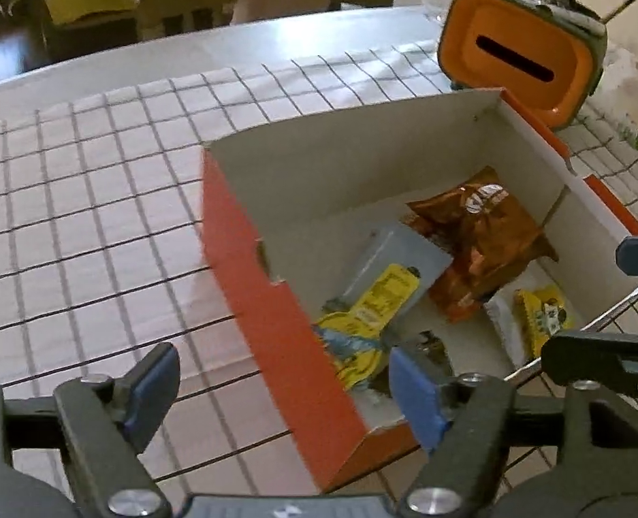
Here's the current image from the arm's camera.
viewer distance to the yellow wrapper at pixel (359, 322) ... 13.5 in.
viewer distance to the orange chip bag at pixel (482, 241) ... 14.0 in.
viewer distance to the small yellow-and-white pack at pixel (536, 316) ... 13.7 in.
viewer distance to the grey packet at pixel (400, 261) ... 14.9 in.
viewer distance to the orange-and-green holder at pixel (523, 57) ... 20.5 in.
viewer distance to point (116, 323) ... 13.7 in.
